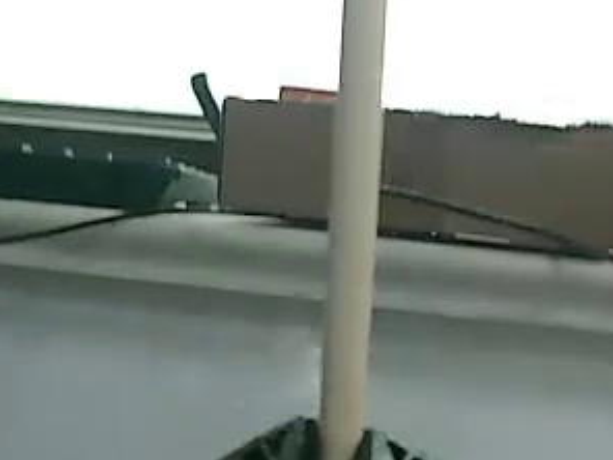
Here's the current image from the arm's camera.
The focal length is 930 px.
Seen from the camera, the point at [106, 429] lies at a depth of 0.458m.
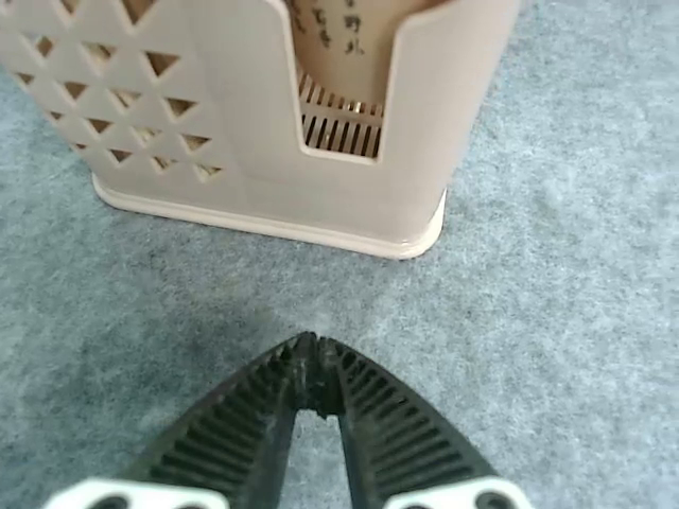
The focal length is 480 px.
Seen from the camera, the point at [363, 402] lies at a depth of 0.101m.
